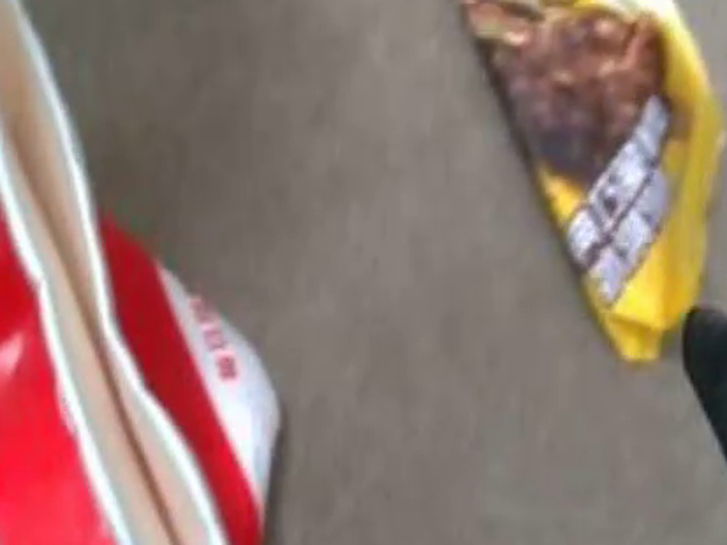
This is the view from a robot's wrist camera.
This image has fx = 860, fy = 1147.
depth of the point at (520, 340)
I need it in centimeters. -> around 26.2 centimeters
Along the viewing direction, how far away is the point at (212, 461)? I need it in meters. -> around 0.226 meters
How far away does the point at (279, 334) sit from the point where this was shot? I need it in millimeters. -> around 248 millimeters
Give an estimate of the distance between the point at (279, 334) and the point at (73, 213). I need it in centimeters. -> around 6.9 centimeters
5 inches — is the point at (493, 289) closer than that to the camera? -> no
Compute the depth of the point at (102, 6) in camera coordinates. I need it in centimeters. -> around 28.2 centimeters
